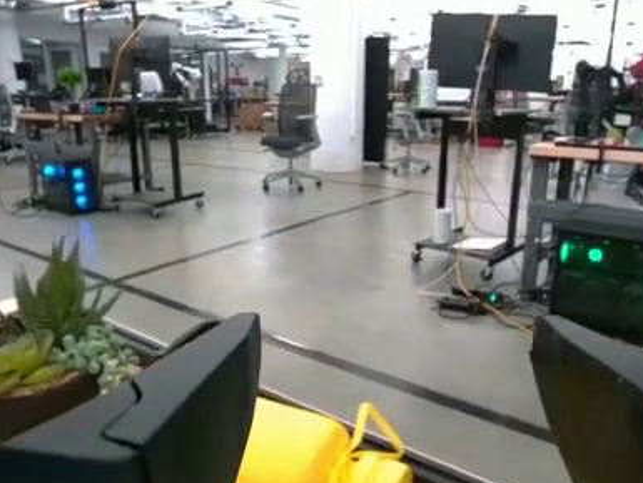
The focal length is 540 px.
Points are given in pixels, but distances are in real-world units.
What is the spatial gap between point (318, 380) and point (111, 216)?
9.680 feet

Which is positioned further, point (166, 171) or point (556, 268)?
point (166, 171)

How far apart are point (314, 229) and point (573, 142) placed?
203.4cm

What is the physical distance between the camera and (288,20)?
230.24 inches

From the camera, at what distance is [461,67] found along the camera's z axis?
311.8 centimetres

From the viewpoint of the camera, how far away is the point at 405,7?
549.4 cm

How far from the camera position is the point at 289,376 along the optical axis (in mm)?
2212

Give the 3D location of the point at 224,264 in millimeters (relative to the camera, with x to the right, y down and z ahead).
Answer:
(-599, 147, 3429)

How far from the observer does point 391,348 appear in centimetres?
240.2

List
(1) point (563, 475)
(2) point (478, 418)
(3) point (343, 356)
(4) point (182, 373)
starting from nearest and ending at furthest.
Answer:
(4) point (182, 373) → (1) point (563, 475) → (2) point (478, 418) → (3) point (343, 356)

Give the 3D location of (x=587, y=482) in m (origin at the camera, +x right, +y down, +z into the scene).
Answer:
(0.043, 0.039, 0.085)

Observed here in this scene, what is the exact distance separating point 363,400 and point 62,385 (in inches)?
69.09

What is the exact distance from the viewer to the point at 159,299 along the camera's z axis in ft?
9.537

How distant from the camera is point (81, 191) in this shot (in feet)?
15.161

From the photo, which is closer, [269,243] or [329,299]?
[329,299]

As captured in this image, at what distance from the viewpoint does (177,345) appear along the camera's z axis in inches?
19.84

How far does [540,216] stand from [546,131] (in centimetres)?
64.1

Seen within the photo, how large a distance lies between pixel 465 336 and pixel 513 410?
58.5 cm

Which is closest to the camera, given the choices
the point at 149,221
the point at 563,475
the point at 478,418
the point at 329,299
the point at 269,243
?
the point at 563,475

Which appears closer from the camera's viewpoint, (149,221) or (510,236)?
(510,236)

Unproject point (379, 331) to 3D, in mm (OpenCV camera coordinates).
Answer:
(279, 427, 2566)

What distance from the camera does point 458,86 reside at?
314.4 cm

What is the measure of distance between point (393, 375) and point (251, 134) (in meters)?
4.688
